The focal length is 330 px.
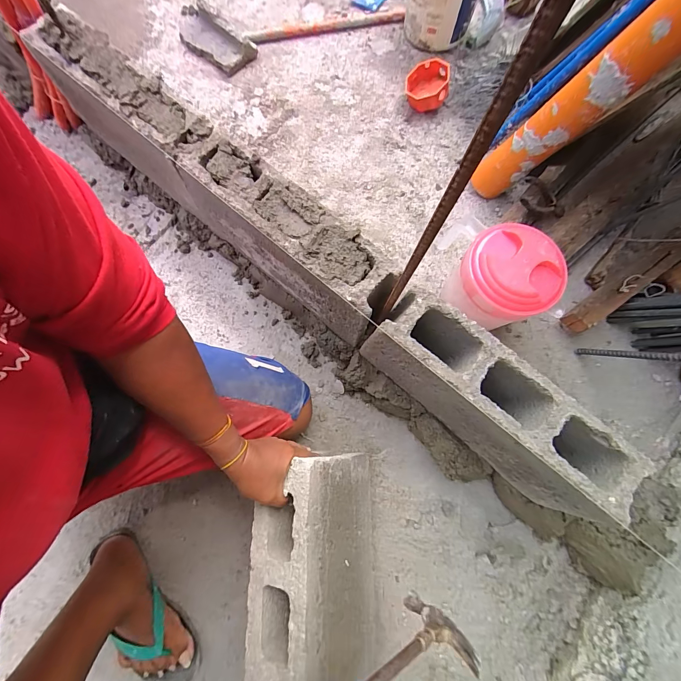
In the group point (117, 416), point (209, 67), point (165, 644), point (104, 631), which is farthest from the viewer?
point (209, 67)

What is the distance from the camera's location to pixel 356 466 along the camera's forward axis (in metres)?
0.564

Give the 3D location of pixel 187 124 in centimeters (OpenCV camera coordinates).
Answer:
(-25.0, -35.1, 52.2)

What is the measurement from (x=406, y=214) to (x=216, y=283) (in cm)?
46.7

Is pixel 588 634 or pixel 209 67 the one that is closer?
pixel 588 634

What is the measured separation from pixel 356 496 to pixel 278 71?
105.8 centimetres

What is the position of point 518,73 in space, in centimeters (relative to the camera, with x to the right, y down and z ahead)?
(8.1, -12.3, 15.2)

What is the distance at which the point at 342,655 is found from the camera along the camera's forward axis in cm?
45.6

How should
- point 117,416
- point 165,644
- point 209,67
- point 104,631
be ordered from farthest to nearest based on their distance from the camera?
point 209,67, point 165,644, point 104,631, point 117,416

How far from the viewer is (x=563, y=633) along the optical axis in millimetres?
608

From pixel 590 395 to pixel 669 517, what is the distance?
232 mm

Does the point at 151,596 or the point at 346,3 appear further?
the point at 346,3

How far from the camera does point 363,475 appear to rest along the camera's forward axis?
0.581 m

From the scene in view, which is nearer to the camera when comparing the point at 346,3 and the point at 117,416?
the point at 117,416

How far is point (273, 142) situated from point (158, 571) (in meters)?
0.963

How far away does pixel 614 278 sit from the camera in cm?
70.3

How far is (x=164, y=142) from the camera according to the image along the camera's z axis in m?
0.512

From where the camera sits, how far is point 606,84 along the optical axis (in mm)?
500

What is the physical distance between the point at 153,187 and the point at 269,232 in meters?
0.444

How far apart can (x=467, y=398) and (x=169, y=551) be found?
596 millimetres

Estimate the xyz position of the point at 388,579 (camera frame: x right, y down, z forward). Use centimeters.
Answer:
(8.6, 43.6, 61.5)

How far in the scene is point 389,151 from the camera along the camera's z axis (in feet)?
2.695

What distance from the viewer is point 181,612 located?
57.5 centimetres
